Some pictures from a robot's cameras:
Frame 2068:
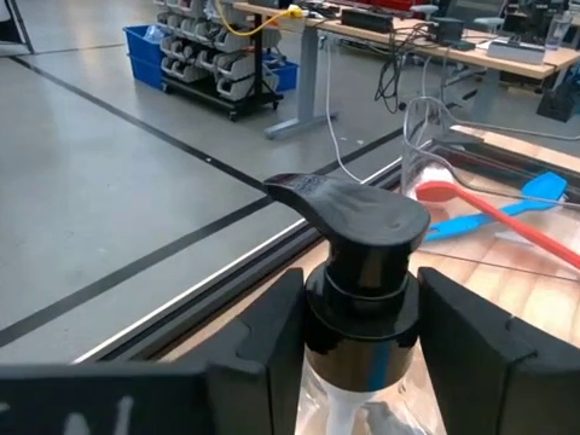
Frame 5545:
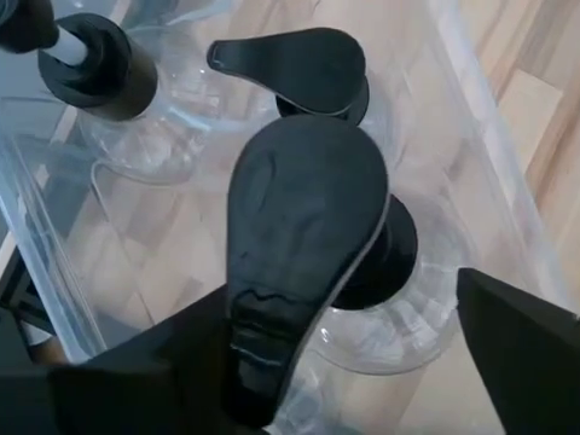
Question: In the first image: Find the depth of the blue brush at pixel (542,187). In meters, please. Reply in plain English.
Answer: The camera depth at the blue brush at pixel (542,187) is 0.41 m.

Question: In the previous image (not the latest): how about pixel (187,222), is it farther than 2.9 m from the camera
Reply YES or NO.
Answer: NO

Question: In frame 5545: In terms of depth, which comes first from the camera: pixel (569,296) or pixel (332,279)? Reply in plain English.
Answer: Of pixel (569,296) and pixel (332,279), nearest the camera position is pixel (332,279).

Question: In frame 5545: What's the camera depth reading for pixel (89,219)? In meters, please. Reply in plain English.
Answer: Pixel (89,219) lies at roughly 0.31 m from the camera.

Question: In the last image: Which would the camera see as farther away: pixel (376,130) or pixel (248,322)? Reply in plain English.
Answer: Between pixel (376,130) and pixel (248,322), the more distant from the lens is pixel (376,130).

